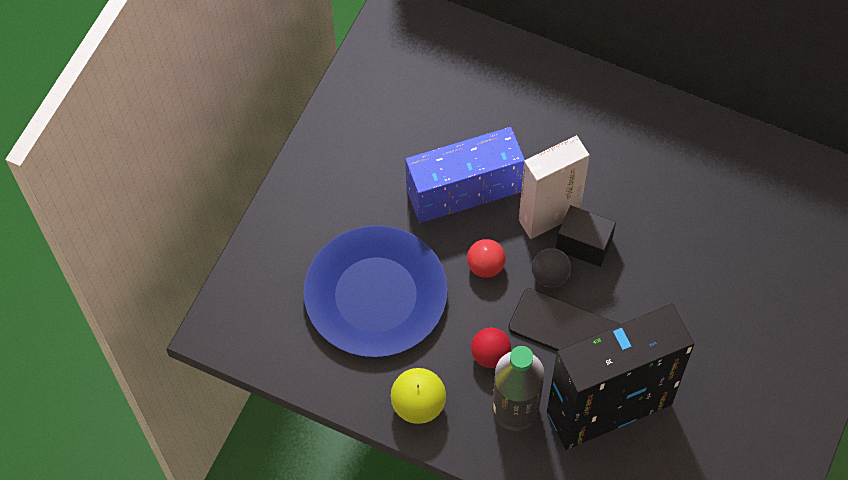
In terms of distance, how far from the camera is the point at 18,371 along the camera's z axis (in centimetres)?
332.6

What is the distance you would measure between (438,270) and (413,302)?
0.059 m

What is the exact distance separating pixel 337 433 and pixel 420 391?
104.5cm

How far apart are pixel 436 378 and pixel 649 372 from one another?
30.9cm

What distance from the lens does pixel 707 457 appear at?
2.274 metres

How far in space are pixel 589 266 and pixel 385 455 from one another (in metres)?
0.978

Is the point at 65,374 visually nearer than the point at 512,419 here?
No

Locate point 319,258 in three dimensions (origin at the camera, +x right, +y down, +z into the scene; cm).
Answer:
(-15.2, 2.7, 239.1)

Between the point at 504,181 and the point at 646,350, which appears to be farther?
the point at 504,181

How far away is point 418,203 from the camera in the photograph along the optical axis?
7.794 feet

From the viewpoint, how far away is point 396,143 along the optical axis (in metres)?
2.493

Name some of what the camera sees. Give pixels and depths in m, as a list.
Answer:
- ball (551, 267): 2.341 m

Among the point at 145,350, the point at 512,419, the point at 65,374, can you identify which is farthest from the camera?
the point at 65,374

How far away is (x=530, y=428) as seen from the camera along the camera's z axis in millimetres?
2295

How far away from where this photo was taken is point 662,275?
94.24 inches

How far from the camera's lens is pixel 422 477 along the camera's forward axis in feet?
10.567

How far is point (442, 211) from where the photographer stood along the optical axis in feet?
7.952

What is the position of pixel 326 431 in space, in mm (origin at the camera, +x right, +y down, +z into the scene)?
(-194, 381, 3264)
